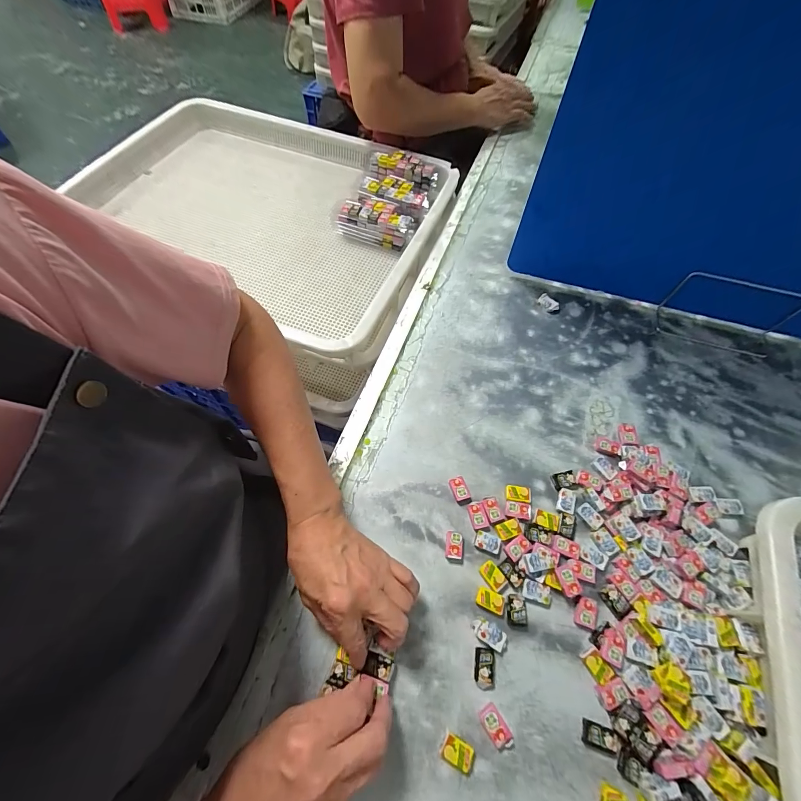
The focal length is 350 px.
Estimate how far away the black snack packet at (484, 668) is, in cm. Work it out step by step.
Edge pixels: (485, 647), (483, 690)
Physical size: about 3.9 cm
Size in the image = sqrt((485 - 483)^2 + (690 - 647)^2) = 43 px
Distance from the camera = focal length * physical size / size in the image = 350 * 3.9 / 43 = 31.7 cm
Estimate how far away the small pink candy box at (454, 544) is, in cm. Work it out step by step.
Edge pixels: (455, 531), (454, 560)
Physical size: about 3.0 cm
Size in the image = sqrt((455 - 454)^2 + (560 - 531)^2) = 29 px
Distance from the camera = focal length * physical size / size in the image = 350 * 3.0 / 29 = 36.2 cm
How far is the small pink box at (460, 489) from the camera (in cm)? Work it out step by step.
Edge pixels: (454, 477), (466, 504)
Physical size: about 3.3 cm
Size in the image = sqrt((466 - 454)^2 + (504 - 477)^2) = 30 px
Distance from the camera = focal length * physical size / size in the image = 350 * 3.3 / 30 = 38.5 cm
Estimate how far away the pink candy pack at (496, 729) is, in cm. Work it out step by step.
Edge pixels: (483, 706), (508, 749)
Physical size: about 4.3 cm
Size in the image = sqrt((508 - 483)^2 + (749 - 706)^2) = 50 px
Distance from the camera = focal length * physical size / size in the image = 350 * 4.3 / 50 = 30.1 cm
